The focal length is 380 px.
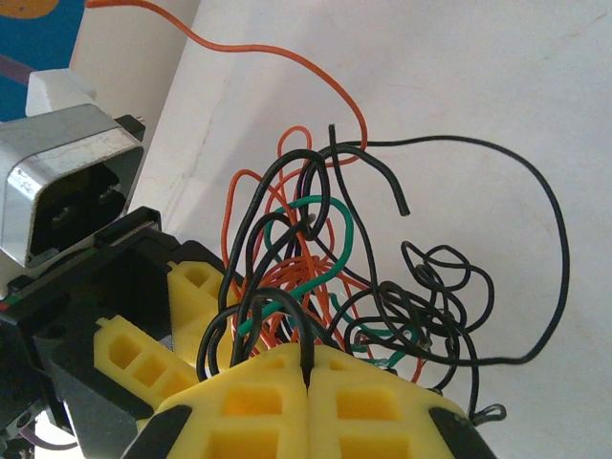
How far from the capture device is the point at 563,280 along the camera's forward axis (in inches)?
5.80

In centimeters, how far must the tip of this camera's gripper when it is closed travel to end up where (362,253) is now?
13.9

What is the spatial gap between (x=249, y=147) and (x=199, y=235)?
0.370ft

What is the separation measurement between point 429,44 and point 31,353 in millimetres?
244

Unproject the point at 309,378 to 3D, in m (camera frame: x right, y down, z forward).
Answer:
(0.001, 0.029, 0.074)

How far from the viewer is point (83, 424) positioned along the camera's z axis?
0.124 m

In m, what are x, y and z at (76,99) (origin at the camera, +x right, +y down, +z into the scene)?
(-0.077, -0.044, 0.126)

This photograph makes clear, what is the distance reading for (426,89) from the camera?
0.215m

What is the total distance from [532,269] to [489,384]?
53 mm

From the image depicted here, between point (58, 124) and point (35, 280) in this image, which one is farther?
point (35, 280)

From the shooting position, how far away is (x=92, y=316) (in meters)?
0.132

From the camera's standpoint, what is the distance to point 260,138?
1.134 ft

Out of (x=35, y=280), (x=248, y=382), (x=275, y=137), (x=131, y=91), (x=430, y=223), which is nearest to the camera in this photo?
(x=248, y=382)

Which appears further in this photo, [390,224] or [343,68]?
[343,68]

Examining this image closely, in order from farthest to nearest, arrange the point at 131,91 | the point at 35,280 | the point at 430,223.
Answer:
the point at 131,91 → the point at 430,223 → the point at 35,280

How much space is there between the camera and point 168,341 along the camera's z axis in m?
0.180

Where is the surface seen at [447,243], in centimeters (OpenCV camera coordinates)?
(7.1, 0.7, 18.8)

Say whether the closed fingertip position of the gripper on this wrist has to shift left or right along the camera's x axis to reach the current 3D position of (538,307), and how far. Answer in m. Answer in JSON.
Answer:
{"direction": "right", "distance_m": 0.094}

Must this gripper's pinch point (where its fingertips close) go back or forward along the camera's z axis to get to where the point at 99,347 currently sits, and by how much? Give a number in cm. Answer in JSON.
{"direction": "forward", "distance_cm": 2.9}

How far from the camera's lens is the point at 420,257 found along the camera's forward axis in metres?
0.197

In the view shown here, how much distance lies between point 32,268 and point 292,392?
0.132 meters

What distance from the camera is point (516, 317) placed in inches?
6.19

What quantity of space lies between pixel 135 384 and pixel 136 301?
64 millimetres

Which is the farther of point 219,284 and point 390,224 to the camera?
point 390,224

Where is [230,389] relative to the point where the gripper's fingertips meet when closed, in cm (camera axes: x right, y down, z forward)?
(-1.5, -0.4, -2.4)

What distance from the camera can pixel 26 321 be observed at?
12.4cm

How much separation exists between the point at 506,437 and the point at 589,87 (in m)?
0.148
